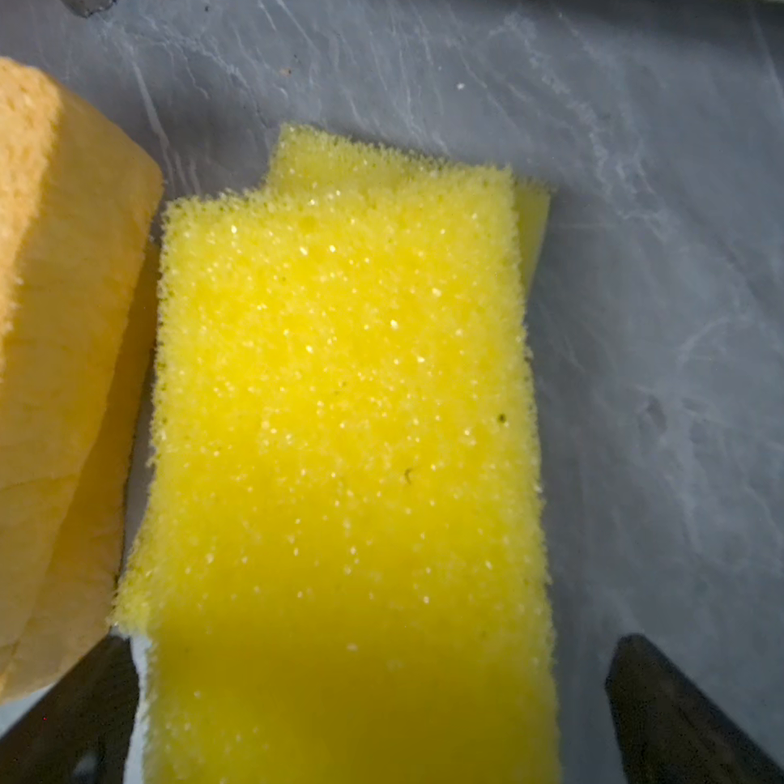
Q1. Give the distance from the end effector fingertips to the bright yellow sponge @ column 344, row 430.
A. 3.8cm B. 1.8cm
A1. A

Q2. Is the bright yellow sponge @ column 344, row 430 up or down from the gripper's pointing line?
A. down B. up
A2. B

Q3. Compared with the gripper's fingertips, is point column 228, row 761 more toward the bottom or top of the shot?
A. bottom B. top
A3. A

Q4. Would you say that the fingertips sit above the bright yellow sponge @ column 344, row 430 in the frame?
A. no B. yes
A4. A

